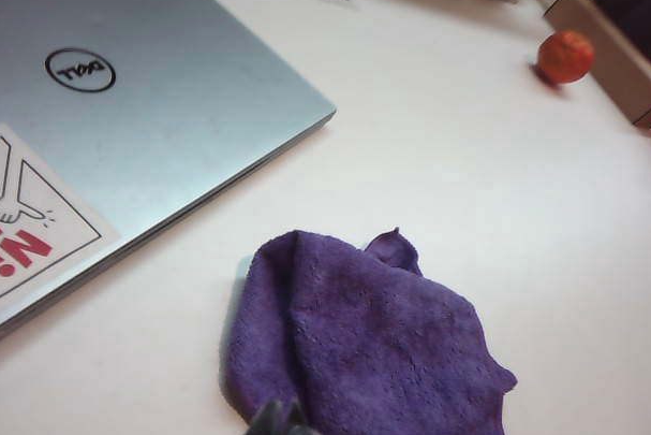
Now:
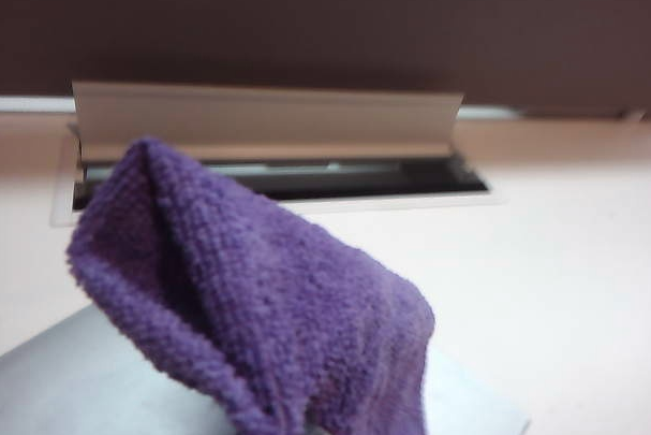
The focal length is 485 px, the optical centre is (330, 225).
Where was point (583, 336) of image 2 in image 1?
[388, 95]
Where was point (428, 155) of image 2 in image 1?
out of view
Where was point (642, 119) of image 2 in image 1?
out of view
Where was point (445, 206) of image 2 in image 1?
out of view
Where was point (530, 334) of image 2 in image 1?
[352, 84]
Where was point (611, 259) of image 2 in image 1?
[423, 64]
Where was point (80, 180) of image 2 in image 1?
out of view
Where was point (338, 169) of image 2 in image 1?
out of view
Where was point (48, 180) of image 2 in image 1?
out of view
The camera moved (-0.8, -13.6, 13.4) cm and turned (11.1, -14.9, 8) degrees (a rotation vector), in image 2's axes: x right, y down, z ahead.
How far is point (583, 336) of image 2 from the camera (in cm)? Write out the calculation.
Match in image 1: (388, 95)
Lens distortion: small
With the camera's turn undone = (388, 95) rotated by (-11.1, 14.9, -8) degrees = (505, 171)
Disparity in y = 171 - 336 = -165 px
Pixels from centre = 171 - 225 = -54 px
Depth = (focal length · move down - pixels from centre · move ahead) / disparity = (485 · (-13.6) - (-54) · 13.4) / (-165) = (-6596 - (-723.6)) / (-165) = -5872.4 / (-165) = 35.6 cm
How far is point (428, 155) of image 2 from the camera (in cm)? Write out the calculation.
Match in image 1: out of view, so can't triangulate
Depth by eye ≈ 52.3 cm
